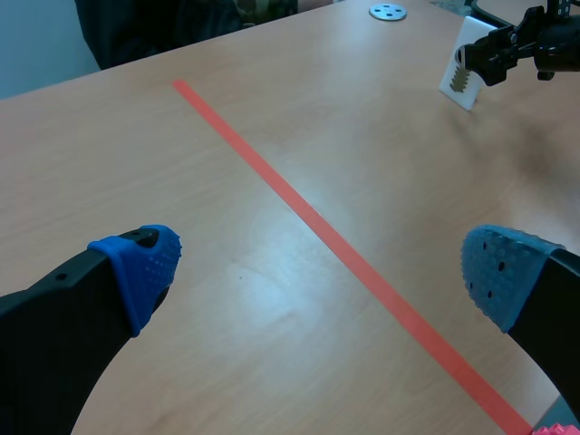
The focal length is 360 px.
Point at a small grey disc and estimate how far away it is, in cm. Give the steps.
Pixel: (397, 14)
Edges: (370, 12), (406, 12)
Size in the image = 406 - 370 = 36 px
Real size ≈ 7.2 cm
Distance from the camera = focal length × real size / size in the image = 360 × 7.2 / 36 = 72.0 cm
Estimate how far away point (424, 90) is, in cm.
53.3
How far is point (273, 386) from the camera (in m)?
0.278
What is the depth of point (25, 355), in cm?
6.2
